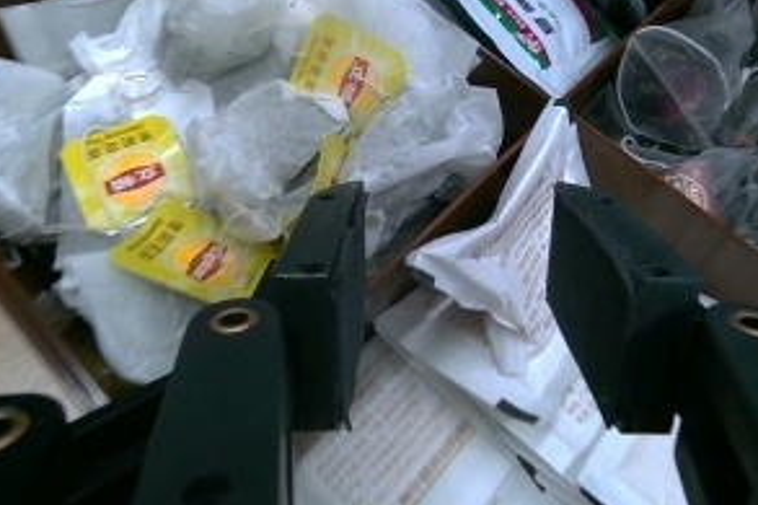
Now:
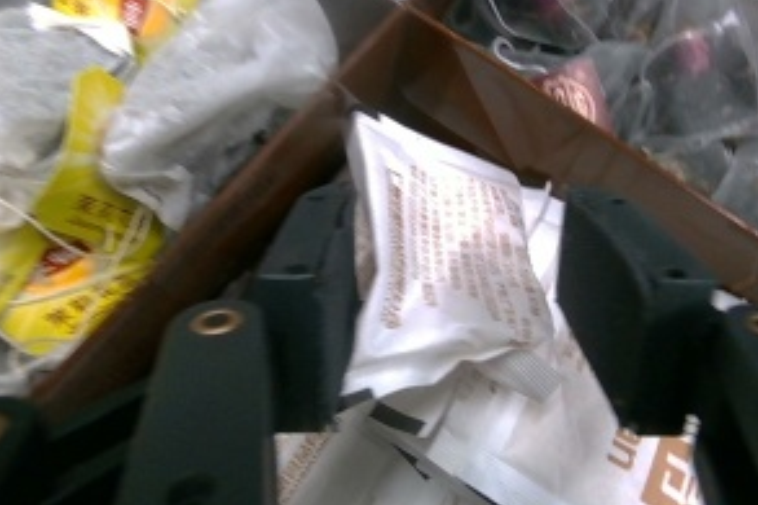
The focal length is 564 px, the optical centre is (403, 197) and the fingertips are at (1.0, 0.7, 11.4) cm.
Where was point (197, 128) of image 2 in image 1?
[400, 183]
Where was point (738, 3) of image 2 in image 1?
out of view
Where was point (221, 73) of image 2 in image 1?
[425, 145]
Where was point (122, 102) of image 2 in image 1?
[350, 158]
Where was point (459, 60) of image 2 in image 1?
[594, 150]
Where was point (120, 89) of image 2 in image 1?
[344, 148]
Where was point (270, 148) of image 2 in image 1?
[453, 206]
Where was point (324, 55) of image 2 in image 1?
[495, 138]
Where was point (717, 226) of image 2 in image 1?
out of view
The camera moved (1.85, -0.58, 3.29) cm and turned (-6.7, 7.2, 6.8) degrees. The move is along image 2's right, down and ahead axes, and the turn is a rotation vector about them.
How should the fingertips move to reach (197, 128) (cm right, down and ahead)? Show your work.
Same point in image 1: (400, 183)
Lens distortion: small
With the camera's turn undone = (400, 183) rotated by (6.7, -7.2, -6.8) degrees = (323, 121)
Disparity in x = 323 - 197 = 126 px
Pixels from centre = 323 - 403 = -80 px
Depth = (focal length * move right - pixels from centre * move ahead) / disparity = (564 * 1.85 - (-80) * 3.29) / 126 = (1043.4 - (-263.2)) / 126 = 1306.6 / 126 = 10.4 cm
Right of the camera = (x - centre x) * depth / focal length = (197 - 403) * 10.4 / 564 = -3.8 cm
Down from the camera = (y - centre y) * depth / focal length = (128 - 197) * 10.4 / 564 = -1.3 cm
From the fingertips = (right, down, depth) - fingertips = (-3.8, -1.3, 10.4) - (1.0, 0.7, 11.4) = (-4.8, -2.0, -1.0) cm
Between the fingers? no
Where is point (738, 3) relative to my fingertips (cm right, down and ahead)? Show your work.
Same point in image 1: out of view, so can't triangulate
Depth by eye ~ 13.4 cm
Right of the camera = (x - centre x) * depth / focal length = (738 - 403) * 13.4 / 564 = 8.0 cm
Down from the camera = (y - centre y) * depth / focal length = (3 - 197) * 13.4 / 564 = -4.6 cm
From the fingertips = (right, down, depth) - fingertips = (8.0, -4.6, 13.4) - (1.0, 0.7, 11.4) = (7.0, -5.3, 2.0) cm
Between the fingers? no
